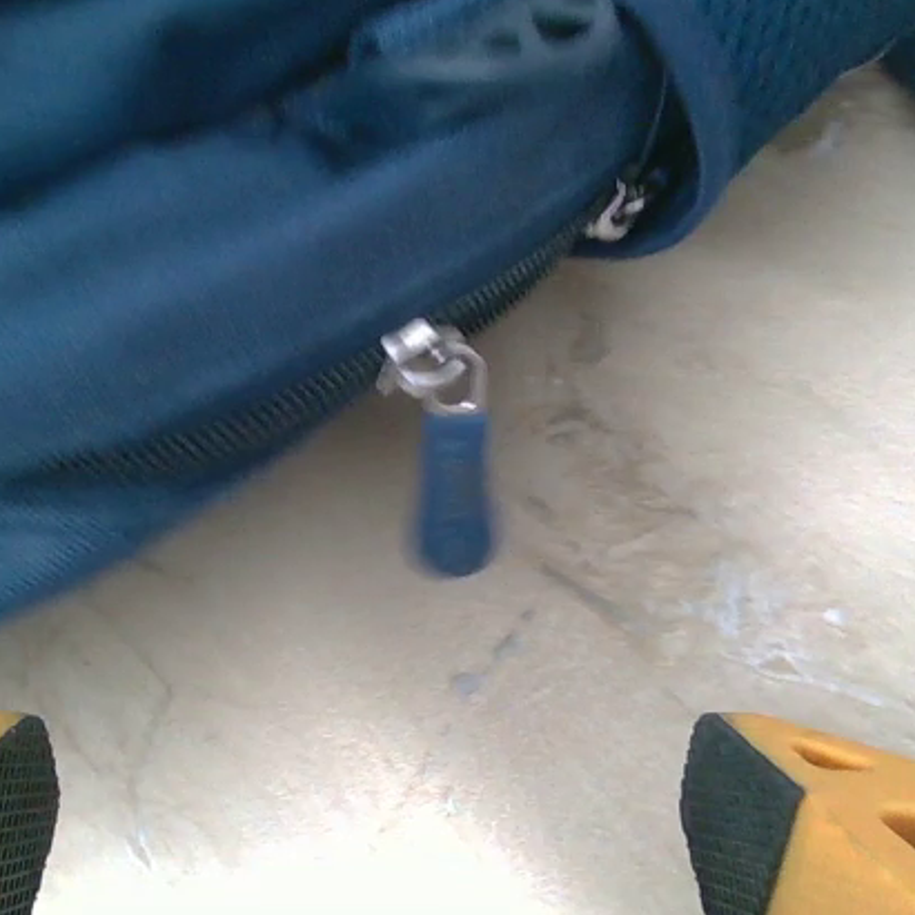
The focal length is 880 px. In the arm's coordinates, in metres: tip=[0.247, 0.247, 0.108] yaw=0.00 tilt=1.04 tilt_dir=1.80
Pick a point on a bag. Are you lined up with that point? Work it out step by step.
Bag: at (3, 370)
Going straight down, the gripper lands at: (544, 842)
Offset right in the image ~ -0.054 m
Offset up in the image ~ 0.056 m
Image right, in the arm's axes = (cos(yaw), sin(yaw)) = (cos(0.00), sin(0.00)) = (1.000, 0.000)
Image up, in the arm's axes = (-sin(yaw), cos(yaw)) = (0.000, 1.000)
Move = offset right * image right + offset up * image up = -0.054 * (1.000, 0.000) + 0.056 * (0.000, 1.000) = (-0.054, 0.056) m
Target = tip + move = (0.247, 0.247) + (-0.054, 0.056) = (0.193, 0.303) m
Length of the move = sqrt((-0.054)**2 + 0.056**2) = 0.078 m
Lined up (within 0.02 m)? 0.078 >= 0.02, so no
